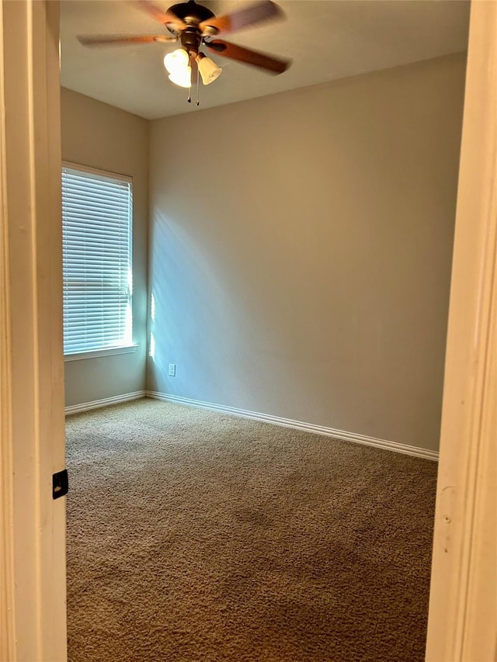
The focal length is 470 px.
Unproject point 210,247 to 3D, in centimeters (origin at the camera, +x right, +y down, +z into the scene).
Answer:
(-36, -80, 453)

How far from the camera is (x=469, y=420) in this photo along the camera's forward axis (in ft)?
1.97

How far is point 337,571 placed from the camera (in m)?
2.18

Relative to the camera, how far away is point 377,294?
368 centimetres

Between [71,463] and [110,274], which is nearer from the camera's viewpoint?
[71,463]

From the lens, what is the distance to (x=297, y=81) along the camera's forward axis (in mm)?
3746

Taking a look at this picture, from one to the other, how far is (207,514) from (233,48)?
2629 millimetres

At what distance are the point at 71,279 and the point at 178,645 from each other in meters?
3.35

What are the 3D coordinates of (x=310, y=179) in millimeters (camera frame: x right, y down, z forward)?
(511, -1253, 3908)

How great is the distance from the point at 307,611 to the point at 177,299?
11.1 feet

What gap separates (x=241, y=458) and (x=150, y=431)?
0.95 meters

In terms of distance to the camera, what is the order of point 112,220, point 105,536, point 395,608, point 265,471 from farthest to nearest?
point 112,220, point 265,471, point 105,536, point 395,608

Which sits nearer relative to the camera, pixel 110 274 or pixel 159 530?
pixel 159 530

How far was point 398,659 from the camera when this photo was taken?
169 cm

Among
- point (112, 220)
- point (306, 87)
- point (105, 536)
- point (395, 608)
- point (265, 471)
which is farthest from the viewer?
point (112, 220)

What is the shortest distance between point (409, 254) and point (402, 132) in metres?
0.89

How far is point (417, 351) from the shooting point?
139 inches

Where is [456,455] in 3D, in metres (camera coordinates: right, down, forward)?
(0.27, 0.16, 0.62)

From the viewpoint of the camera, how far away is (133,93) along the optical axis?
13.5 feet

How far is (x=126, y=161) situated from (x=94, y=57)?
4.30ft

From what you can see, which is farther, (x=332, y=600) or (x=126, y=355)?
(x=126, y=355)

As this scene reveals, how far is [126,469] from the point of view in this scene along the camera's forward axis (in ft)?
10.6

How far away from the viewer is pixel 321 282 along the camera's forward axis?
393cm
